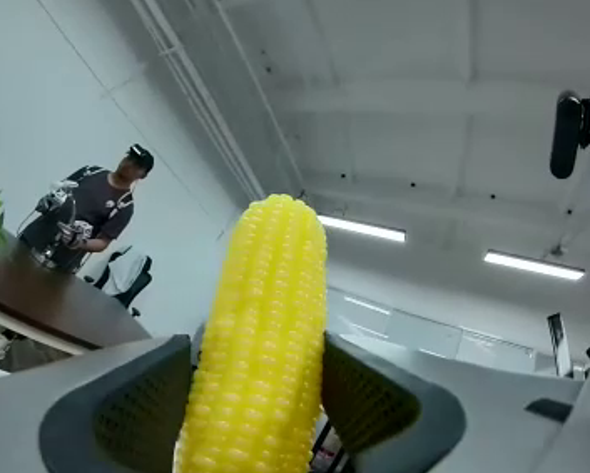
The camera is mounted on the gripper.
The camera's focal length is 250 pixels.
Tell me the distance from the viewpoint to the surface at [156, 258]. No need to be exact. Say it as you would aloud. -> two hundred eighty-six centimetres
What's the spatial distance between the surface at [366, 40] and the person at [96, 206]? No need to be exact. Say it as you would aloud. -> two hundred eighty-four centimetres
The surface at [388, 315] and the person at [96, 206]: which is further from the camera? -> the surface at [388, 315]
Who is nearer to the camera, the surface at [366, 40] or the surface at [380, 104]? -> the surface at [366, 40]
what depth is the surface at [425, 336] at
No need to be exact. Say it as you would aloud. -> three hundred twenty-eight centimetres
The surface at [162, 69] is how far from the surface at [380, 104]? No need to be exact. Say it as you would aloud. -> two hundred fifty-nine centimetres
